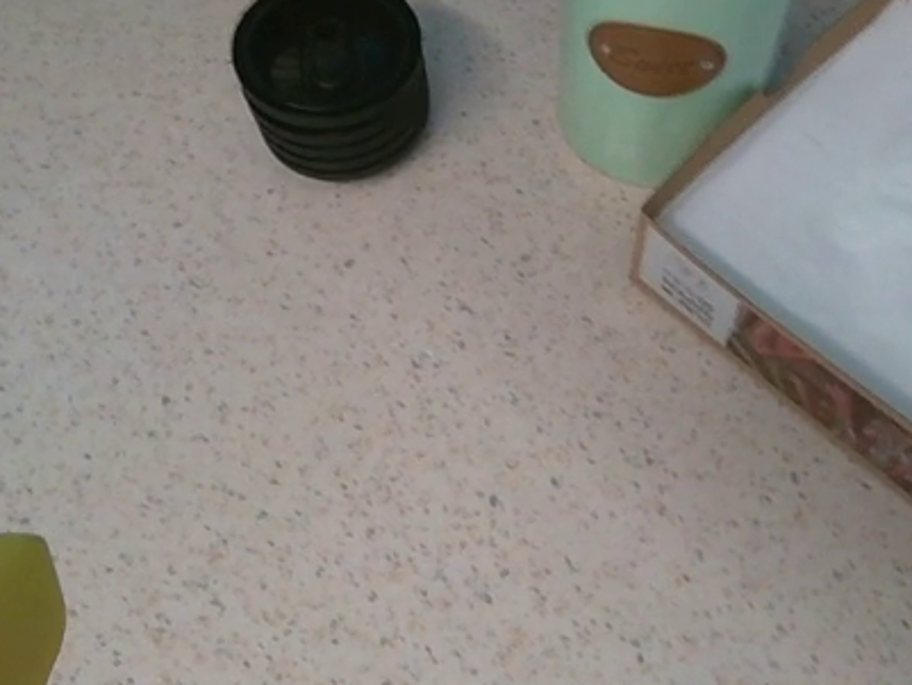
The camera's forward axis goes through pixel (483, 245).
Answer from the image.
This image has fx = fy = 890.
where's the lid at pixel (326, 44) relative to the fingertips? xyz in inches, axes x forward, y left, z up (13.9, 3.2, 5.3)
